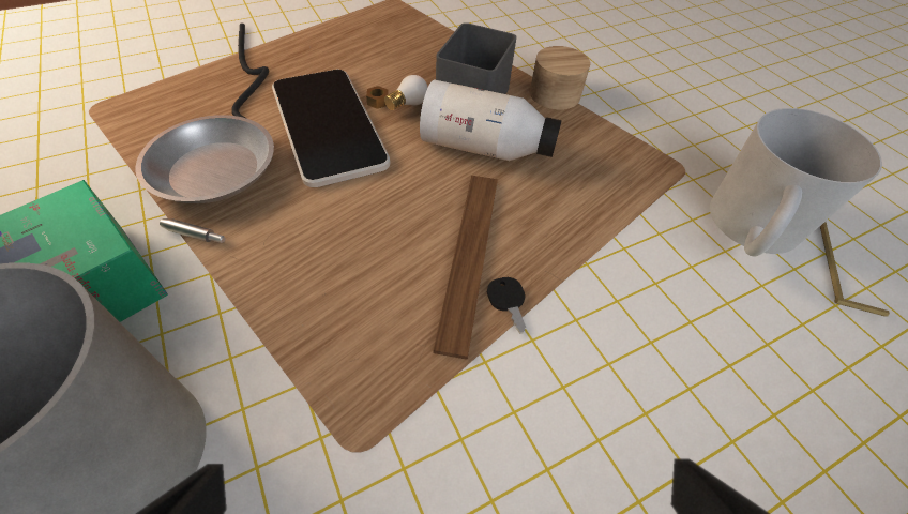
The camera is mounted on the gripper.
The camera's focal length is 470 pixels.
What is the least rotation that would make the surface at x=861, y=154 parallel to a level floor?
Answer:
Approx. 88°.
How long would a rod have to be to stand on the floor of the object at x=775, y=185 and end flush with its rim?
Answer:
Approx. 2.8 inches.
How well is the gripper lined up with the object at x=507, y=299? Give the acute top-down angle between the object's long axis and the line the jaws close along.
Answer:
Approx. 75°.
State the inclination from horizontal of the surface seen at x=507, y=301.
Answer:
Approx. 0°.
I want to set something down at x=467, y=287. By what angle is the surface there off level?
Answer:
Approx. 0°.
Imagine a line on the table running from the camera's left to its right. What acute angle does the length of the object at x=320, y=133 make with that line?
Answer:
Approx. 67°.
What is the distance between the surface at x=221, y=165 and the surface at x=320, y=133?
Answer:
Approx. 3.3 inches.
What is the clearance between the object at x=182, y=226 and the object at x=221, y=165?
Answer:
Approx. 0.5 inches.
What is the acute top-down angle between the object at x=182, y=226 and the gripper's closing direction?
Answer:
Approx. 17°.
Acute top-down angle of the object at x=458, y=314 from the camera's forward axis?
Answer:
Approx. 6°.
